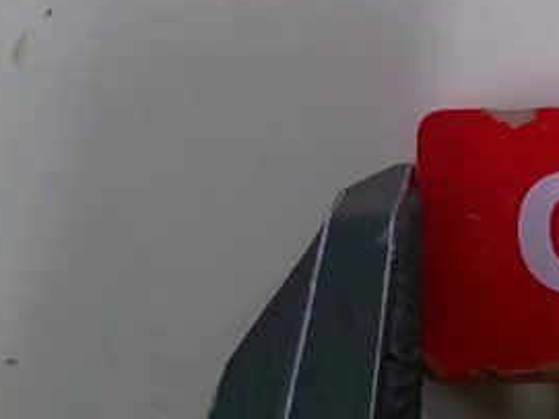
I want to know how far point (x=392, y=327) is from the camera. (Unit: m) Close to 0.070 m.
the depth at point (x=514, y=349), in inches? The depth is 3.5 in.
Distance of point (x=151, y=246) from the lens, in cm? Roughly 11.3 cm from the viewpoint.
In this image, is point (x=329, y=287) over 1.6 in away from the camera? yep
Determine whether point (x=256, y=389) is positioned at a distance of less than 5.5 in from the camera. yep
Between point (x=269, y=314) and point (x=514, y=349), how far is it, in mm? About 33 mm, straight-line.
